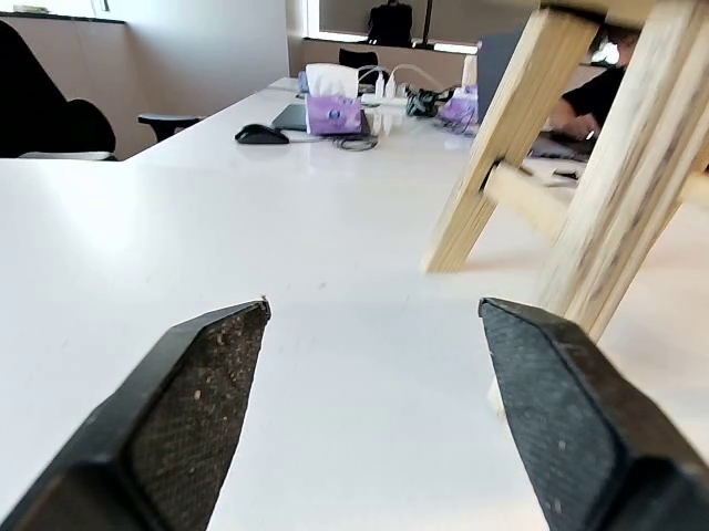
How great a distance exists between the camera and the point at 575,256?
15.3 cm

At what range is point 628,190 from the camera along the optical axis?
5.69 inches

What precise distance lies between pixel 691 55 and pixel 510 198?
123 millimetres

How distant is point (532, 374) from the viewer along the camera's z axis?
0.234 feet

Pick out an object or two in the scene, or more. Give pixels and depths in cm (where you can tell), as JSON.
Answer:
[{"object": "tissue box", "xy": [336, 104]}, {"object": "stool legs", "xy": [622, 188], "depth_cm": 14.6}, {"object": "mouse", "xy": [264, 134]}]

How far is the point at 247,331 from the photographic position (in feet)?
0.290

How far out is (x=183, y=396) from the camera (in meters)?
0.061

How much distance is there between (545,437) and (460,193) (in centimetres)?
26.3

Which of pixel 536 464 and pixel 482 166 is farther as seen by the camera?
pixel 482 166

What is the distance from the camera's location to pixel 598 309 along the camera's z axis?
0.155 meters

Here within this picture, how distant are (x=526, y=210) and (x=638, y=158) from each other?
76 mm

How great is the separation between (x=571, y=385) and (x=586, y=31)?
0.277 m

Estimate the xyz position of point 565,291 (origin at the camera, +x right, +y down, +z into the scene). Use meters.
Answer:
(0.095, 0.002, 0.157)

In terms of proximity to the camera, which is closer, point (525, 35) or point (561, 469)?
point (561, 469)

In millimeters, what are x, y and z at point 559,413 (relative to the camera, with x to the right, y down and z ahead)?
(37, 24, 62)

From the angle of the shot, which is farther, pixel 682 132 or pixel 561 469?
pixel 682 132

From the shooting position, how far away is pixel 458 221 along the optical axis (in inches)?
12.32

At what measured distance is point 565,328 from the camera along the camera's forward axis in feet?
0.232
